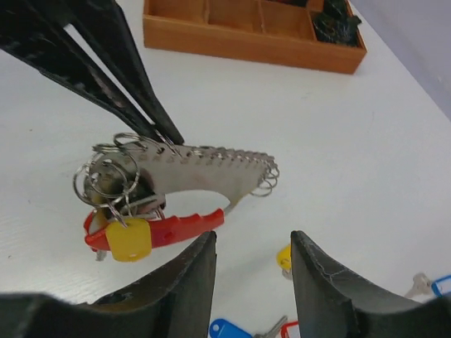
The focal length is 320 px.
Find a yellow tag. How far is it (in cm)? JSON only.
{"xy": [129, 243], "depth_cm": 16.9}
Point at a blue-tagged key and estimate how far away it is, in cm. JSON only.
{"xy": [227, 335], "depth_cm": 31.5}
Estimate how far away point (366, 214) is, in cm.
42.8
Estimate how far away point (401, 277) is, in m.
0.396
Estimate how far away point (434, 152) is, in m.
0.517
